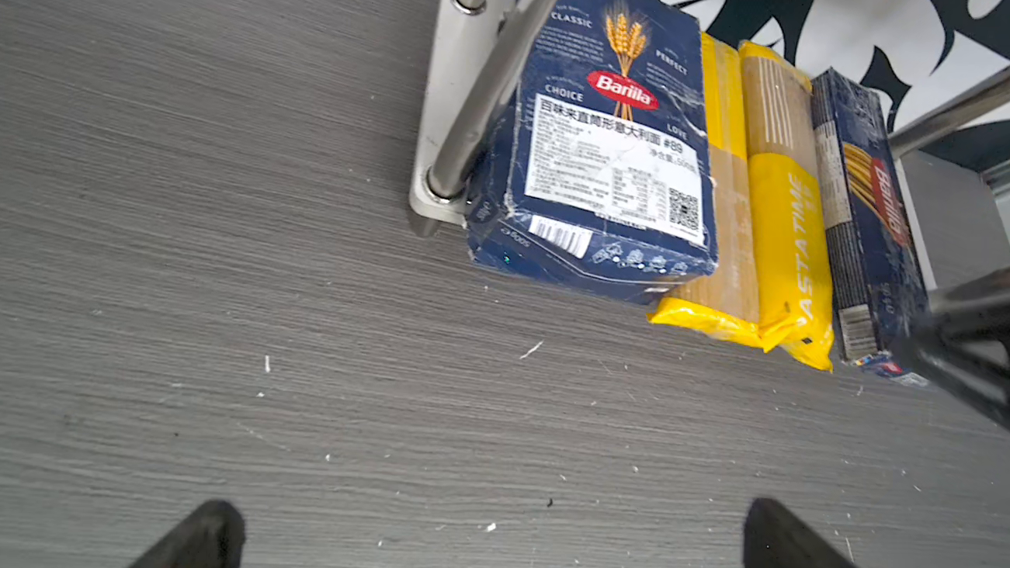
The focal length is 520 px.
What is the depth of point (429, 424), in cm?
35.5
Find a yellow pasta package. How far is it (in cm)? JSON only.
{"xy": [794, 283], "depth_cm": 37.8}
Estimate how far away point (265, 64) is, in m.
0.41
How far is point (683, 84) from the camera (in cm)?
36.7
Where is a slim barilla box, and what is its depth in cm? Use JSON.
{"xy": [587, 192], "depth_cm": 30.0}
